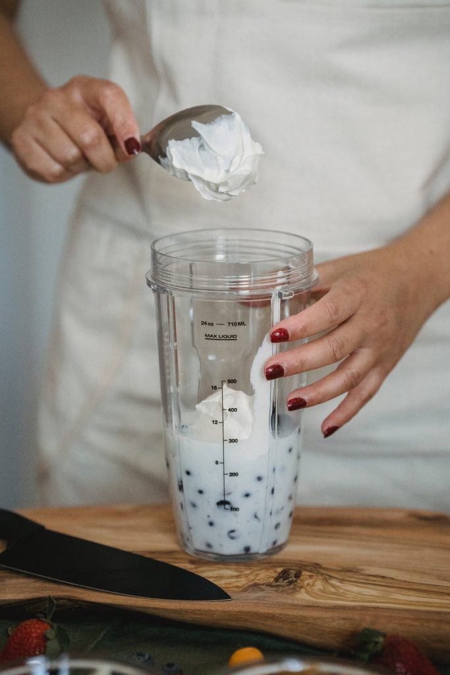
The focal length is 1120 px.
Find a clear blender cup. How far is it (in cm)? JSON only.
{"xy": [228, 385], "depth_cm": 62.7}
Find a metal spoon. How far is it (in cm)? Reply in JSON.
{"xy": [178, 128], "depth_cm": 63.5}
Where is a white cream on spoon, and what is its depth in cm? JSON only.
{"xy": [206, 149], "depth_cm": 62.6}
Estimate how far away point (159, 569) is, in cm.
63.0
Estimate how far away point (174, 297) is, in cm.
63.3
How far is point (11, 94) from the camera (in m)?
0.786
